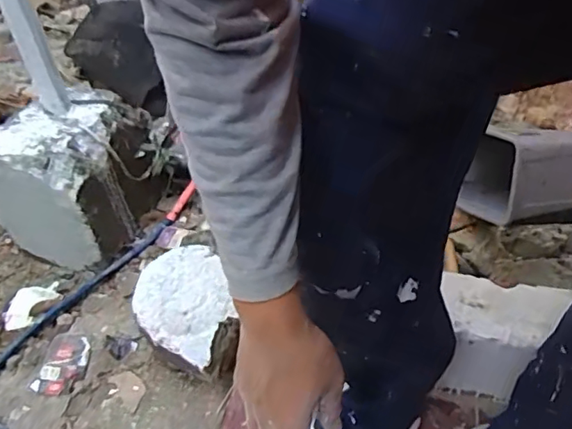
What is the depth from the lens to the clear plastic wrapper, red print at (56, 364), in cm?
95.9
